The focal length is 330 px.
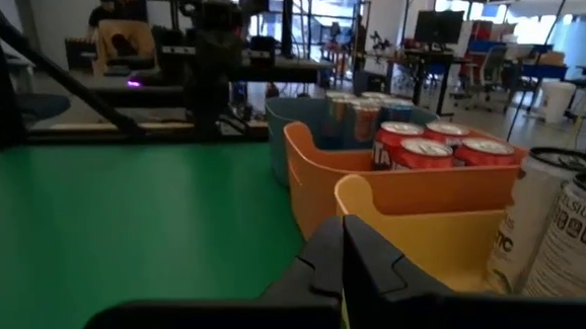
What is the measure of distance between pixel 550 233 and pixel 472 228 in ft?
0.36

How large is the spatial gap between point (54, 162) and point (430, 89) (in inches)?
224.96

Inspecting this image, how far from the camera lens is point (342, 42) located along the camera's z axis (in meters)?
5.27

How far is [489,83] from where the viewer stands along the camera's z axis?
527.4 cm

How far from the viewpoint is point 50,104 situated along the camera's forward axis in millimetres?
2548

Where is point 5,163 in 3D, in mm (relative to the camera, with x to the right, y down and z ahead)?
(-477, -1, 559)

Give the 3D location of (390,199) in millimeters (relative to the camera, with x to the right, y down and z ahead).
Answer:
(91, 33, 305)

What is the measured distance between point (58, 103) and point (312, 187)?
296.3 centimetres

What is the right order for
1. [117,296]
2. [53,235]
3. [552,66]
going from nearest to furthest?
1. [117,296]
2. [53,235]
3. [552,66]

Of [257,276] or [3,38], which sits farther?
[3,38]

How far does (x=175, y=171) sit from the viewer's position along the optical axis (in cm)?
56.6

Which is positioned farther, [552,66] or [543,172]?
[552,66]

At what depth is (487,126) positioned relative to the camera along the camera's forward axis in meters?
4.47

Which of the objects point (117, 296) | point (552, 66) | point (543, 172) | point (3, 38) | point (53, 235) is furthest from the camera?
point (552, 66)

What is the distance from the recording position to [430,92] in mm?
5463

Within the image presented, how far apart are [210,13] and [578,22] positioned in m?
6.22

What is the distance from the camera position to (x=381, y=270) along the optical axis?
0.07 metres

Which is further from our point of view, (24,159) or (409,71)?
(409,71)

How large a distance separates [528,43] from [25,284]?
20.760 ft

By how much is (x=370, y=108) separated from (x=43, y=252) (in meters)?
0.45

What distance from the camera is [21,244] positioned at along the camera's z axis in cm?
36.2

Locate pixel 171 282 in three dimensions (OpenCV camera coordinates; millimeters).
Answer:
(-116, 114, 317)

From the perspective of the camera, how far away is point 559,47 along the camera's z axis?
4938 mm
